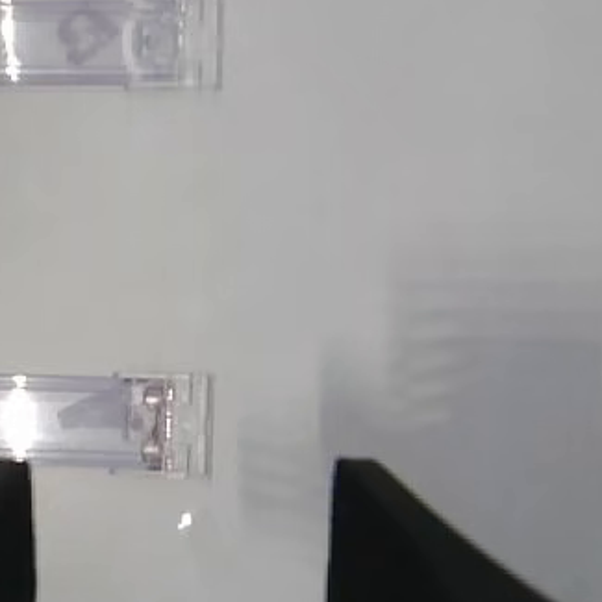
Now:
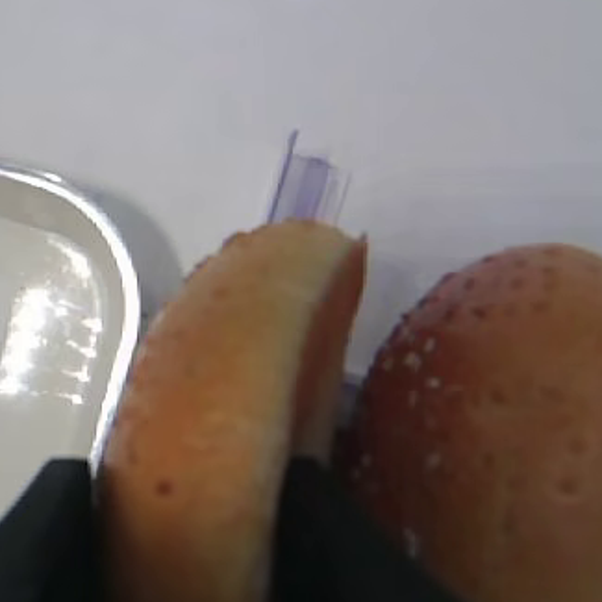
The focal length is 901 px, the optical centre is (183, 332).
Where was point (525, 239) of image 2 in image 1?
out of view
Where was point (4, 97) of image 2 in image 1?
out of view
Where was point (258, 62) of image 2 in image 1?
out of view
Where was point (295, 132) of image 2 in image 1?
out of view
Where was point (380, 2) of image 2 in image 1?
out of view
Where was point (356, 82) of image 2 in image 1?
out of view
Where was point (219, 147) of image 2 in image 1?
out of view
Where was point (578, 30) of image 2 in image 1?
out of view
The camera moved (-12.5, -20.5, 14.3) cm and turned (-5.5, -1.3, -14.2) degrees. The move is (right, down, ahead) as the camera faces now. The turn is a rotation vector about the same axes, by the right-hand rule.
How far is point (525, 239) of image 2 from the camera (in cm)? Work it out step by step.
Match in image 1: out of view, so can't triangulate
Depth ≈ 20.5 cm
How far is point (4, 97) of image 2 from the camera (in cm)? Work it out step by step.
Match in image 1: out of view, so can't triangulate
Depth ≈ 21.4 cm
